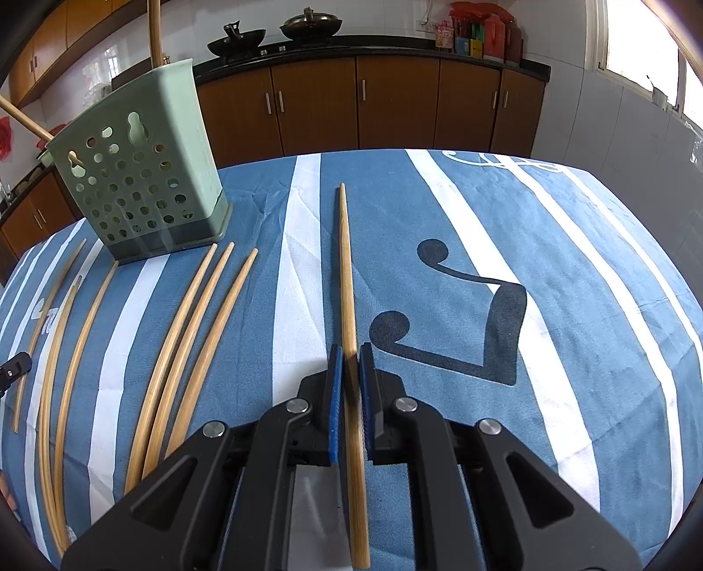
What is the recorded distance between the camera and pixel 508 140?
4.102 ft

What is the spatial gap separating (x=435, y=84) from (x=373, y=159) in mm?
1165

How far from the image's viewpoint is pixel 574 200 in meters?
0.240

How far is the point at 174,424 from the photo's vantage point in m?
0.103

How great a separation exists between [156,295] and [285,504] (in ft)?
0.576

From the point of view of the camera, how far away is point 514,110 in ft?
3.583

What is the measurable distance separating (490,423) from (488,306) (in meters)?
0.094

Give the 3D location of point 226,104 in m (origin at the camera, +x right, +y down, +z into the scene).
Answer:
(-0.559, -0.812, 0.925)

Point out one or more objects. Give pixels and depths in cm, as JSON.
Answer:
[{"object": "pale green perforated plastic holder", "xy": [136, 176], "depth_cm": 13.3}]

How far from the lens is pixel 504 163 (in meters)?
0.288

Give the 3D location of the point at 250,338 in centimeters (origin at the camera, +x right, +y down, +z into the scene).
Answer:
(-5.4, 2.9, 13.8)

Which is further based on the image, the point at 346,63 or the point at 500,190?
the point at 346,63

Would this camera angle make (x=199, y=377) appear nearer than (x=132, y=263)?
Yes

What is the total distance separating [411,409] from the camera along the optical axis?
76 millimetres

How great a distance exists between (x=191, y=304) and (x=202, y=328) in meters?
0.023

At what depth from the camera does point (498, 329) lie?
0.135 m

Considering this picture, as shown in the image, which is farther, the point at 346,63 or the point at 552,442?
the point at 346,63

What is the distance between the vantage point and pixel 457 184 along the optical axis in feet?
0.793
